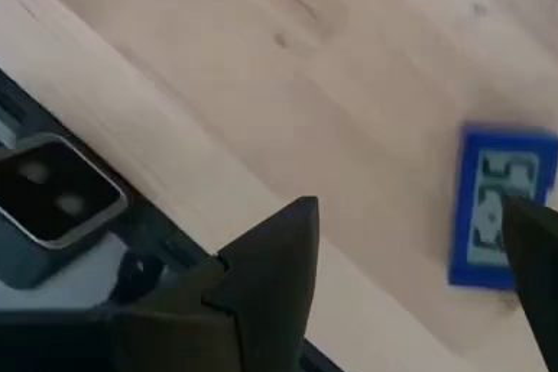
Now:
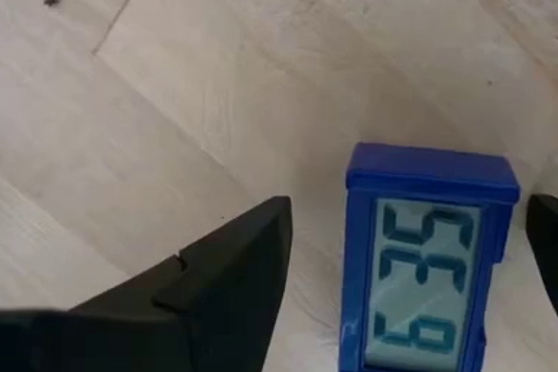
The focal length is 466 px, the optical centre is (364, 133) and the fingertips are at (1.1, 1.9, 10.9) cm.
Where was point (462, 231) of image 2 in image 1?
[528, 171]
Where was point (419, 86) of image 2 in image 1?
[501, 86]
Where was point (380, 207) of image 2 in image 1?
[480, 157]
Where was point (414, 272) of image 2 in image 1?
[499, 198]
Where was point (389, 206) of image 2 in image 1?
[485, 157]
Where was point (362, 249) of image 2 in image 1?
[469, 183]
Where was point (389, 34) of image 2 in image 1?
[485, 57]
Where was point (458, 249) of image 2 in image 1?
[526, 182]
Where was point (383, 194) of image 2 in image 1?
[483, 149]
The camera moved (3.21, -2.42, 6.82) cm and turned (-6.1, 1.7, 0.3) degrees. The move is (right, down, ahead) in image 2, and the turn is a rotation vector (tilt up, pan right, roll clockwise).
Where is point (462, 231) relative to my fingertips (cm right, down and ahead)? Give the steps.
Match in image 1: (528, 171)
Lens distortion: small
With the camera's turn undone = (528, 171) rotated by (6.1, -1.7, -0.3) degrees = (512, 120)
Disparity in y = 120 - 231 = -111 px
Pixels from centre = 120 - 133 = -13 px
Depth = (focal length · move down - pixels from centre · move ahead) / disparity = (466 · (-2.42) - (-13) · 6.82) / (-111) = (-1127.72 - (-88.66)) / (-111) = -1039.06 / (-111) = 9.4 cm
Right of the camera = (x - centre x) · depth / focal length = (462 - 364) · 9.4 / 466 = 2.0 cm
Down from the camera = (y - centre y) · depth / focal length = (231 - 133) · 9.4 / 466 = 2.0 cm
From the fingertips = (right, down, depth) - fingertips = (2.0, 2.0, 9.4) - (1.1, 1.9, 10.9) = (0.9, 0.1, -1.5) cm
Would closing now pinch that exact spot? yes
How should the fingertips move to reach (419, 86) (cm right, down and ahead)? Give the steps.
Match in image 1: (501, 86)
Lens distortion: small
With the camera's turn undone = (501, 86) rotated by (6.1, -1.7, -0.3) degrees = (488, 35)
Disparity in x = 488 - 419 = 69 px
Pixels from centre = 488 - 364 = 124 px
Depth = (focal length · move right - pixels from centre · move ahead) / disparity = (466 · 3.21 - 124 · 6.82) / 69 = (1495.86 - 845.68) / 69 = 650.18 / 69 = 9.4 cm
Right of the camera = (x - centre x) · depth / focal length = (419 - 364) · 9.4 / 466 = 1.1 cm
Down from the camera = (y - centre y) · depth / focal length = (86 - 133) · 9.4 / 466 = -0.9 cm
From the fingertips = (right, down, depth) - fingertips = (1.1, -0.9, 9.4) - (1.1, 1.9, 10.9) = (0.0, -2.8, -1.5) cm
Would closing now pinch that exact spot? no
